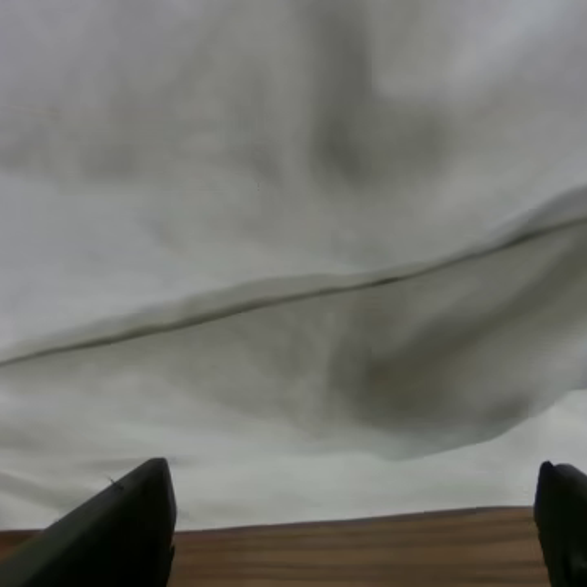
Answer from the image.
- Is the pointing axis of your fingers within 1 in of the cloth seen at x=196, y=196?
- No
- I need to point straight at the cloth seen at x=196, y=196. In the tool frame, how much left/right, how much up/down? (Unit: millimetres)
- Shift 43 mm to the left and 38 mm up.
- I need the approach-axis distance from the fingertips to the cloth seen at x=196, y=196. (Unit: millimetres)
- About 58 mm along the axis.
